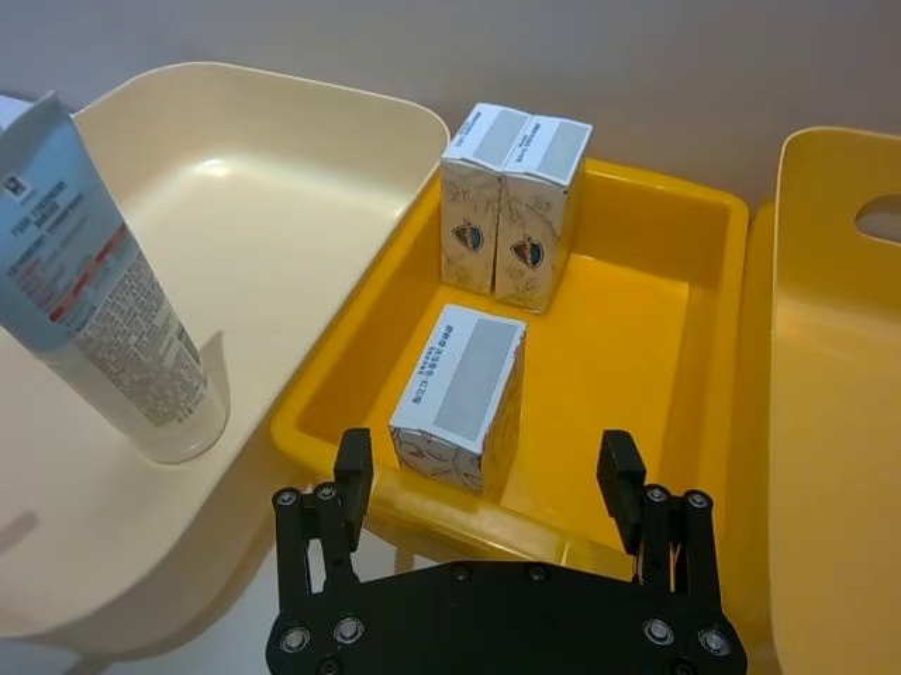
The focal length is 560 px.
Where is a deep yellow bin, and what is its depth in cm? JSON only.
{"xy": [629, 350], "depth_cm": 33.9}
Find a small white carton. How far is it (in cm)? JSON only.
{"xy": [455, 422], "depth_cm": 19.2}
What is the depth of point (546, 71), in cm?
32.5
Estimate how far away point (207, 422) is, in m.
0.289
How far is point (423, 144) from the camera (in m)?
0.382
